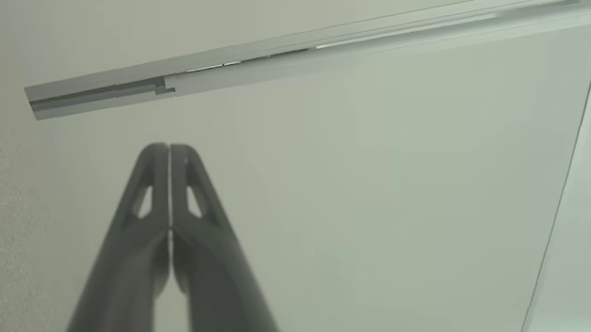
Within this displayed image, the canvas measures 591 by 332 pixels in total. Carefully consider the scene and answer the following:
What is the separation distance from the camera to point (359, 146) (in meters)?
0.91

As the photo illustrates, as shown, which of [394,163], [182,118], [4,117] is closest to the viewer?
[4,117]

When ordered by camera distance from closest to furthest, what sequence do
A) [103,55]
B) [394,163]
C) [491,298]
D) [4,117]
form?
[4,117]
[103,55]
[394,163]
[491,298]

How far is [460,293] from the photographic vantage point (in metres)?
1.19

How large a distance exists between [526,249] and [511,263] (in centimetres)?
4.5

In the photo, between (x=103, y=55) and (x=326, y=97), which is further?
(x=326, y=97)

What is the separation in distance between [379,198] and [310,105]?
265 mm

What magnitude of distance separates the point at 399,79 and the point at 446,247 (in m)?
0.43

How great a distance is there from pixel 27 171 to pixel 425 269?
951mm

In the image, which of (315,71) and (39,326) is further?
(315,71)

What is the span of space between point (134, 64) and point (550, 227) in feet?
3.06

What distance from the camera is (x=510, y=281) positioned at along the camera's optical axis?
1201mm

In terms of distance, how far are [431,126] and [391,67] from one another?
0.15m

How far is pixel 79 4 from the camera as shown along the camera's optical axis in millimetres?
634

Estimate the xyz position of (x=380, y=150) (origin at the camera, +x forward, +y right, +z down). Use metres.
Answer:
(0.927, 0.153, -0.031)

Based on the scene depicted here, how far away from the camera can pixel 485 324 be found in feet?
4.18

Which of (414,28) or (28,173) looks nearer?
(28,173)

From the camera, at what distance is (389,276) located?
111.6 centimetres

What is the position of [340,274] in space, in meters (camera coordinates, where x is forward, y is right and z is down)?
(1.080, 0.090, 0.235)

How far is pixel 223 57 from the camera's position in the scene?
74.8 cm

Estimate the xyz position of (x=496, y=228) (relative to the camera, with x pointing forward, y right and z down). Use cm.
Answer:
(109.8, 40.7, 12.6)

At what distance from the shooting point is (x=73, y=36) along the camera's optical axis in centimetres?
65.7

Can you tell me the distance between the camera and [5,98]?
31.7 centimetres
